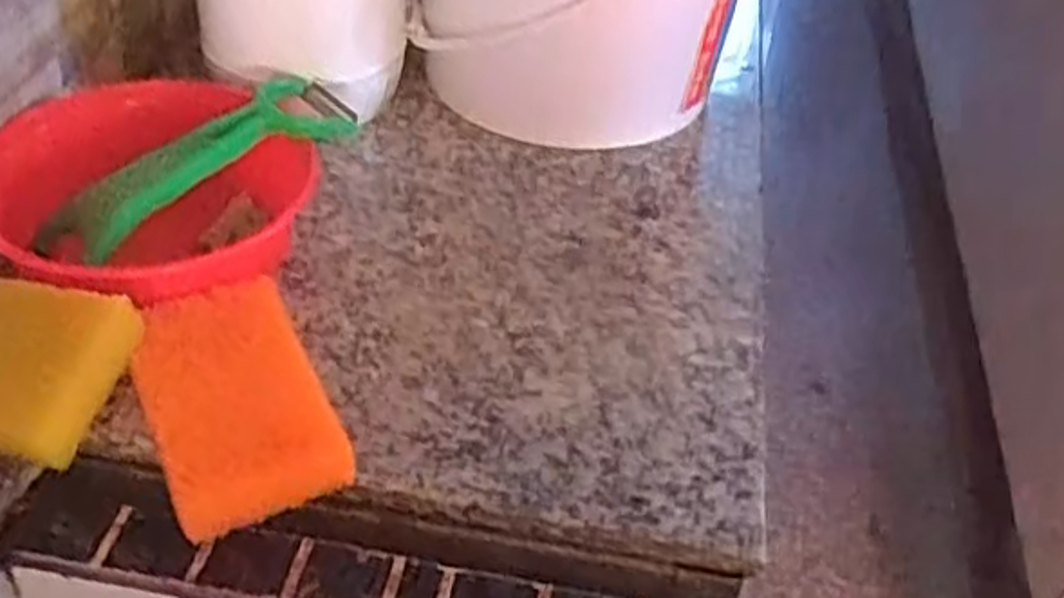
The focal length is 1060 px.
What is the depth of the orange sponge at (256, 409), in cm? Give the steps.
Edges: (190, 296), (276, 513)
Actual size ~ 10.7 cm
Size in the image = sqrt((276 - 190)**2 + (513 - 296)**2) = 233 px
Depth = focal length * actual size / size in the image = 1060 * 10.7 / 233 = 48.7 cm
